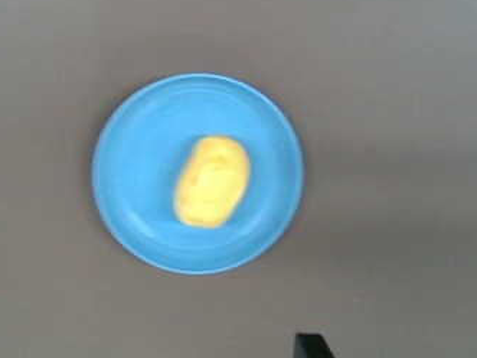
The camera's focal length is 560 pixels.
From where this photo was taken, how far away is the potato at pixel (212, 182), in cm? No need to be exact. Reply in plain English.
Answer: Seen from the camera, the potato at pixel (212, 182) lies at a depth of 51cm.
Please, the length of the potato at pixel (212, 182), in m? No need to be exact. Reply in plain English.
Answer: The span of the potato at pixel (212, 182) along its longest direction is 0.09m.
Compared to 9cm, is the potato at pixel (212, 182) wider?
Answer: no
